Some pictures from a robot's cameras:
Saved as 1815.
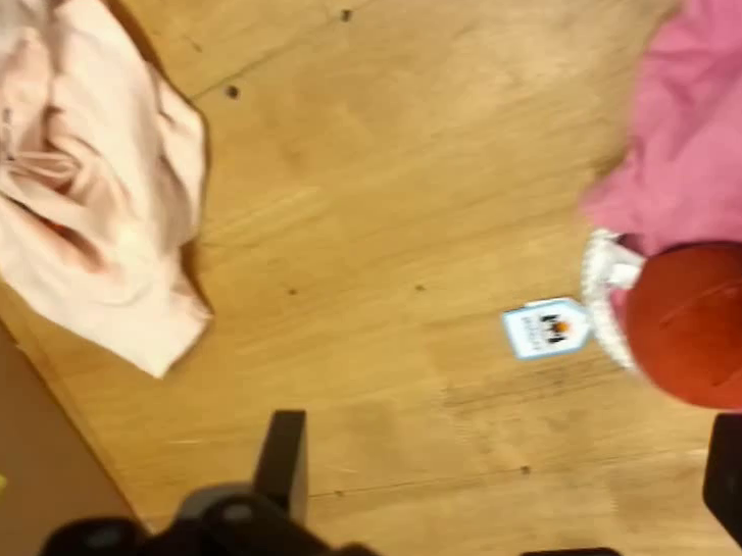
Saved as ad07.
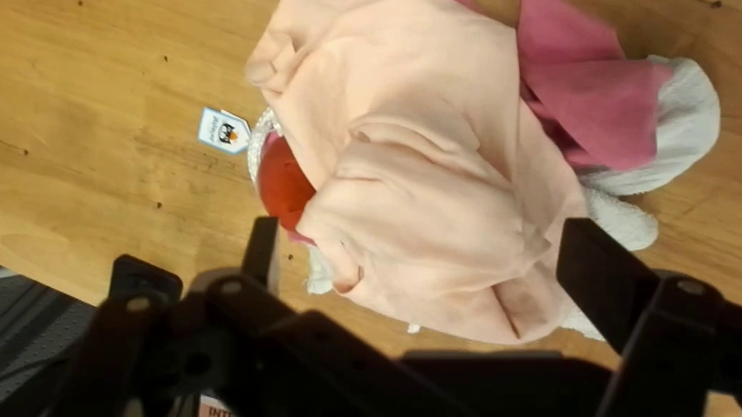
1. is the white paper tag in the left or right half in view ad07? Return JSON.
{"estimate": "left"}
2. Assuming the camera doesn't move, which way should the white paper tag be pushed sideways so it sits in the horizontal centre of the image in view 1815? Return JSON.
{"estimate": "left"}
